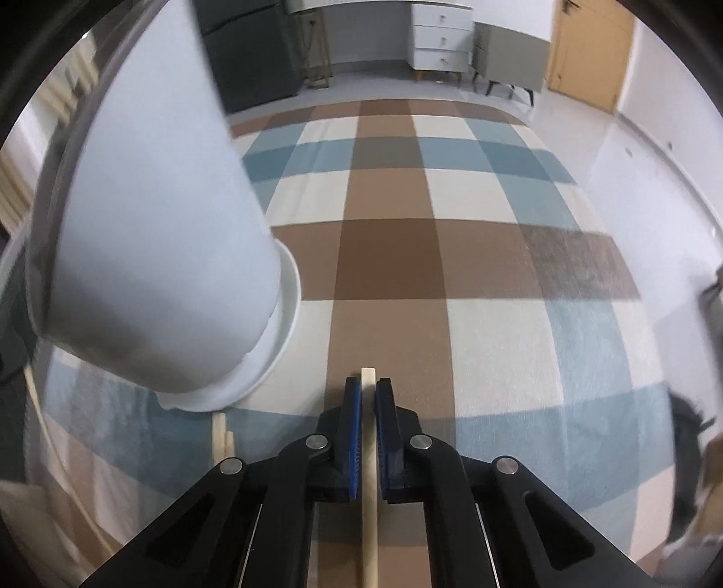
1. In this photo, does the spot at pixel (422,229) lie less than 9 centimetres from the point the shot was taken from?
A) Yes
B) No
B
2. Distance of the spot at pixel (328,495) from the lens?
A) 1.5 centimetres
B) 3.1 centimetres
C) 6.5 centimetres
C
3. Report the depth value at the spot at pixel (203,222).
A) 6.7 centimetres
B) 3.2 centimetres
A
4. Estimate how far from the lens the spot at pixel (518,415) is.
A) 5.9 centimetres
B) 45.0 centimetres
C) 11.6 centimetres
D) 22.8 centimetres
C
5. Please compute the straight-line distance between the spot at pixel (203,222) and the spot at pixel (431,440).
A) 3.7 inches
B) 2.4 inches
A
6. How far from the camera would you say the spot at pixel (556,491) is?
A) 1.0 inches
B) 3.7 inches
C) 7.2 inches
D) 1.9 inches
B
